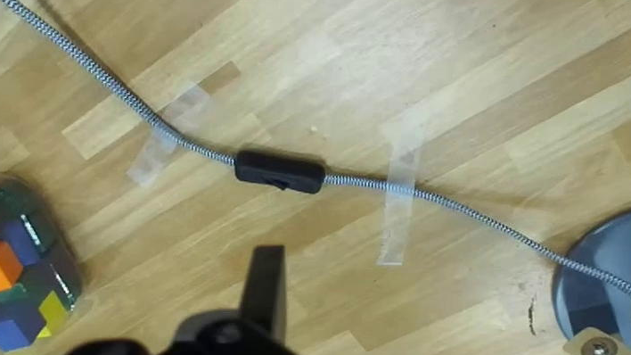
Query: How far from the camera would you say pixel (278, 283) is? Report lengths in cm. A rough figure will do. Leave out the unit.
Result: 14
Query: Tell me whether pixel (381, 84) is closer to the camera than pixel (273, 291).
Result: no
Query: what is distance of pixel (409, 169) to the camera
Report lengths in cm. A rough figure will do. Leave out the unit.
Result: 43
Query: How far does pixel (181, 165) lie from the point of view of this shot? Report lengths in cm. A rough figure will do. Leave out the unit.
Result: 46
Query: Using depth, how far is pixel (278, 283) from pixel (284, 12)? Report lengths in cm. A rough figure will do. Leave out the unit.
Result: 28
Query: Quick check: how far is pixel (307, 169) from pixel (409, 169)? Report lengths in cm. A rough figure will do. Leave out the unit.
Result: 7
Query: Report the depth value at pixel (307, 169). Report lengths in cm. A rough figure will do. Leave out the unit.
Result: 43
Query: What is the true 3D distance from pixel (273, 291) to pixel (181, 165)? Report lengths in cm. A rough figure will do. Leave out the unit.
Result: 34
